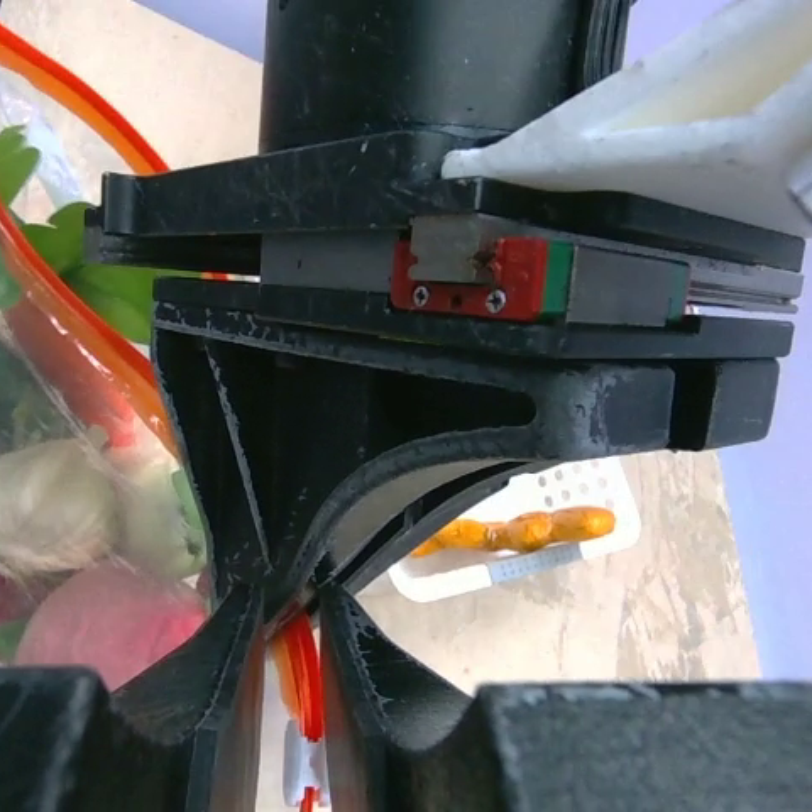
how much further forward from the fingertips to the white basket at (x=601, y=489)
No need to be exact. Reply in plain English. Along the tool axis, the white basket at (x=601, y=489) sits beyond the tool tip by 250 millimetres.
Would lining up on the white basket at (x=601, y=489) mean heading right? Yes
